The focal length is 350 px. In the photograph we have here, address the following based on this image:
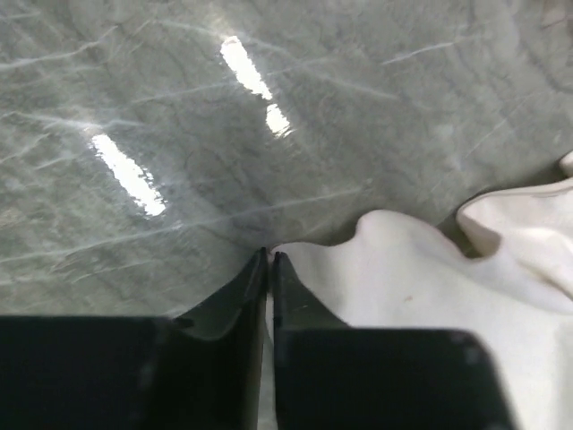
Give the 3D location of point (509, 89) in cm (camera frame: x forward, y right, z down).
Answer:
(15.0, 9.8, -5.6)

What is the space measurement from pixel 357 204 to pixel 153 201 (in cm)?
8.5

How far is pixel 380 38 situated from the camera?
137 millimetres

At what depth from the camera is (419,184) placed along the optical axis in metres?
0.155

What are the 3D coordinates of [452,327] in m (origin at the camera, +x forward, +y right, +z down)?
(0.179, 0.086, 0.057)

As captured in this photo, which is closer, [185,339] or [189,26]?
[185,339]

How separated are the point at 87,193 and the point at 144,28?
0.065 metres

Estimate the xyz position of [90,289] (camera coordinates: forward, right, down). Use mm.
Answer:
(145, -81, 30)

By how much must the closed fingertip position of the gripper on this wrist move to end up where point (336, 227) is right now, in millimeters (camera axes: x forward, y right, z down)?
(5, 28, -13)

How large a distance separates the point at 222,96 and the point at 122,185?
0.052 meters

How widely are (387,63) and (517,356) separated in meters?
0.171

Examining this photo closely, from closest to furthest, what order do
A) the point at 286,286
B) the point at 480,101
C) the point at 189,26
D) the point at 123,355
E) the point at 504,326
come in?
the point at 123,355 → the point at 286,286 → the point at 189,26 → the point at 480,101 → the point at 504,326

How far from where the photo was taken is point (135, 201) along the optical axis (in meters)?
0.138

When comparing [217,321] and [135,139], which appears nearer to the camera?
[217,321]

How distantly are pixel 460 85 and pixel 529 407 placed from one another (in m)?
0.189

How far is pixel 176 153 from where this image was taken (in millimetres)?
136

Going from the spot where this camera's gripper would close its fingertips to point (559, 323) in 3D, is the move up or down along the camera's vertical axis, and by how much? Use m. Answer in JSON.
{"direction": "down", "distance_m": 0.040}

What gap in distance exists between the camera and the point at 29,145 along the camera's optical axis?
0.418 feet

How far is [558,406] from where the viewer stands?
20.6cm

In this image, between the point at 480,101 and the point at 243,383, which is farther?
the point at 480,101

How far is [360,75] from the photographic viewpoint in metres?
0.139

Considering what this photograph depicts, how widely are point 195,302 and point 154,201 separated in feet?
0.156

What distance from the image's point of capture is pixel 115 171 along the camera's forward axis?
13.4 cm

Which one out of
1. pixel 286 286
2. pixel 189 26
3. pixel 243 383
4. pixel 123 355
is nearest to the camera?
pixel 123 355

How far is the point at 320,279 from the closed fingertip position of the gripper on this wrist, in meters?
0.026

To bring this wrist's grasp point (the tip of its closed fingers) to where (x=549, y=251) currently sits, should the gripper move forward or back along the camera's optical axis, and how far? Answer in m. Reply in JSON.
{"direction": "forward", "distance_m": 0.021}

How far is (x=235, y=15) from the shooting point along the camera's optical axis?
12.7cm
